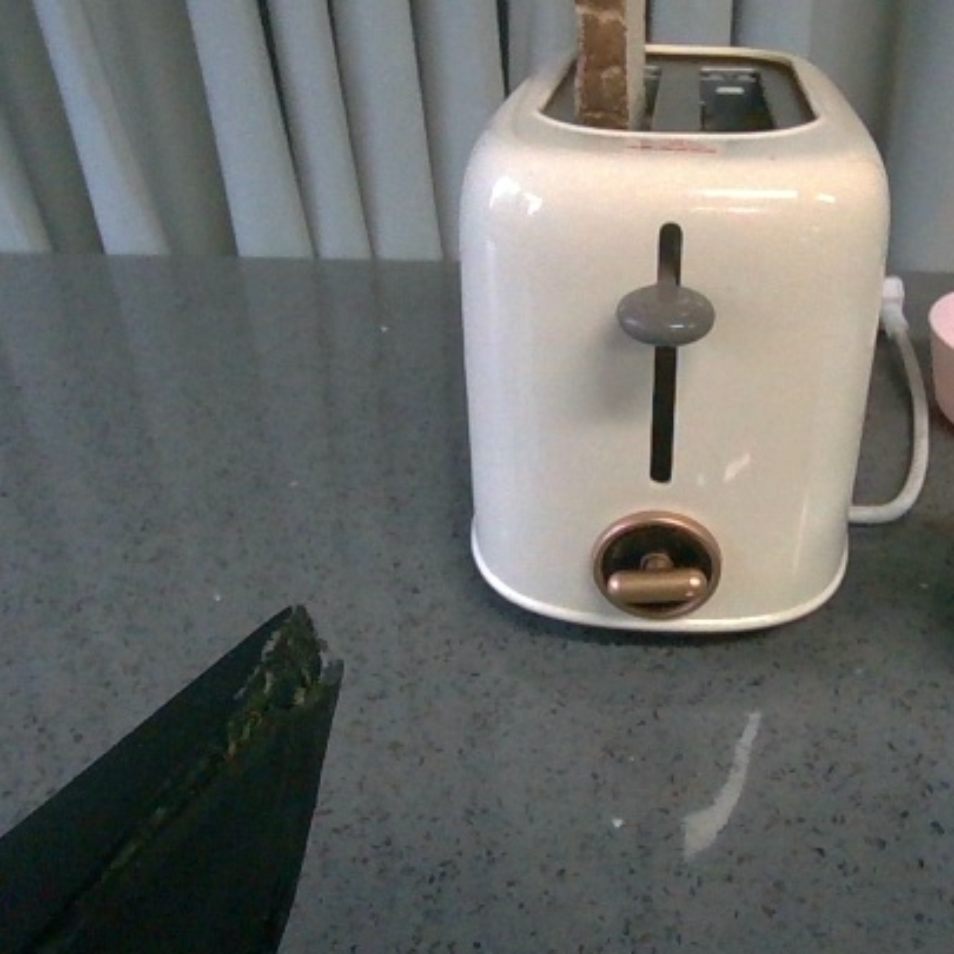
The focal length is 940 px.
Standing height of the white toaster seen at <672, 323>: 16.2 cm
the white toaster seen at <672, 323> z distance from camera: 22.7 cm
